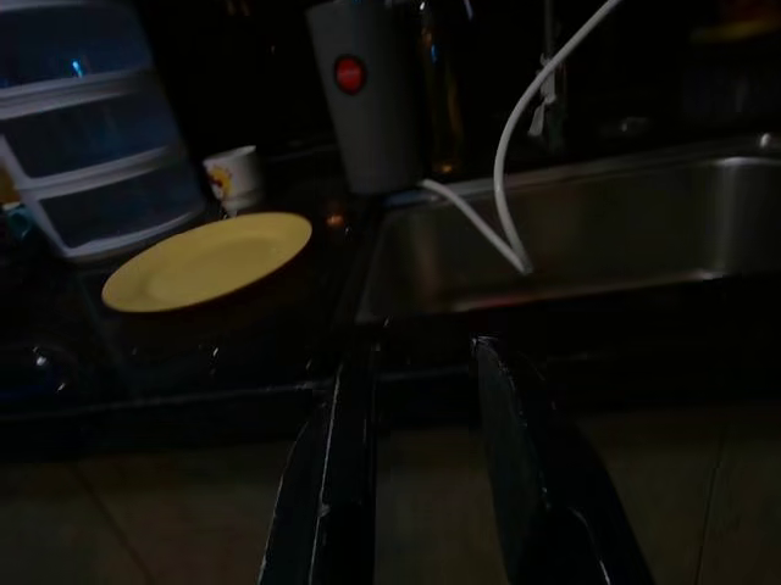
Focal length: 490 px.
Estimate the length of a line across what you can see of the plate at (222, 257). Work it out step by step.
Real size ~ 21.0 cm
Edge pixels: (102, 297), (310, 228)
Size in the image = sqrt((310 - 102)**2 + (297 - 228)**2) = 219 px
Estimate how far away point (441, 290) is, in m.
0.73
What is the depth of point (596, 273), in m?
0.71
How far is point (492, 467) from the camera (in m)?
0.09
